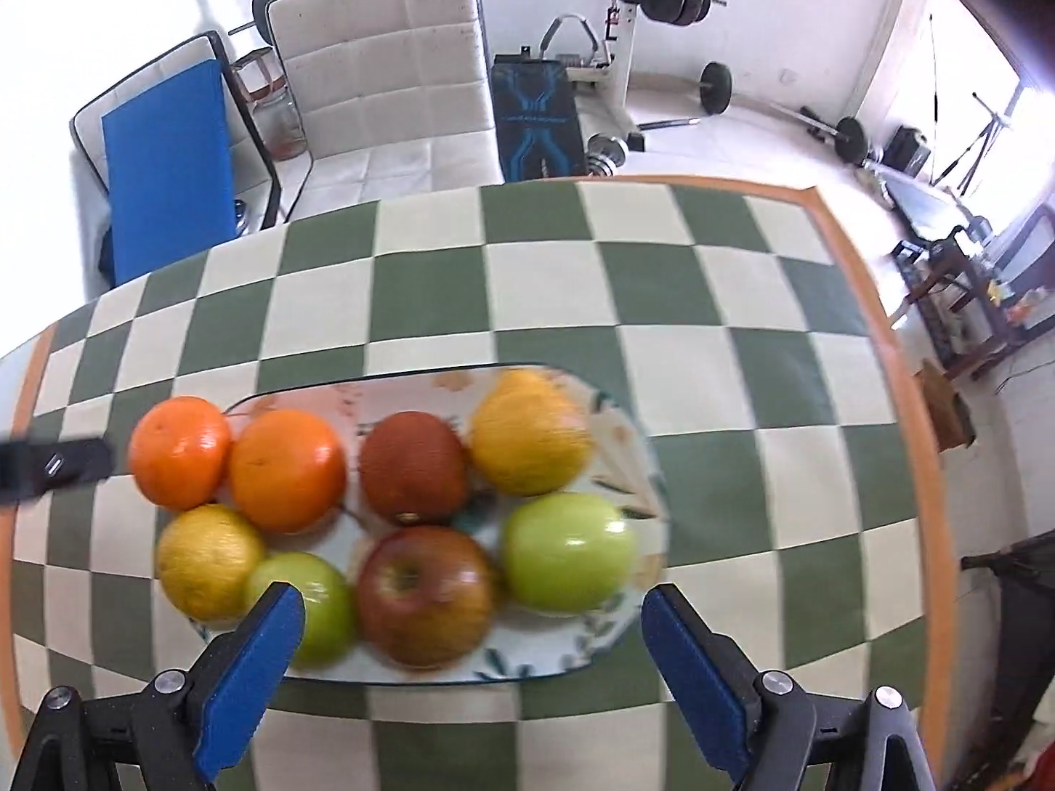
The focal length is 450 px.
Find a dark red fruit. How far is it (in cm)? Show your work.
Position in the image: (413, 465)
Opposite edges: (408, 411), (420, 523)
Apparent size = sqrt((420 - 408)**2 + (523 - 411)**2) = 113 px
True size ~ 5.0 cm
Depth = focal length * true size / apparent size = 450 * 5.0 / 113 = 19.9 cm
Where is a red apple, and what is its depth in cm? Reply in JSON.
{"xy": [428, 595], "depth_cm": 16.6}
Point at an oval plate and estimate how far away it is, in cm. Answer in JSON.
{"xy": [563, 643], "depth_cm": 19.5}
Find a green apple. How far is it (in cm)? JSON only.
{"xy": [319, 610], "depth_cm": 17.5}
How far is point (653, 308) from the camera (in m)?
0.26
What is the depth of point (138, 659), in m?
0.23
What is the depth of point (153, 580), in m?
0.24
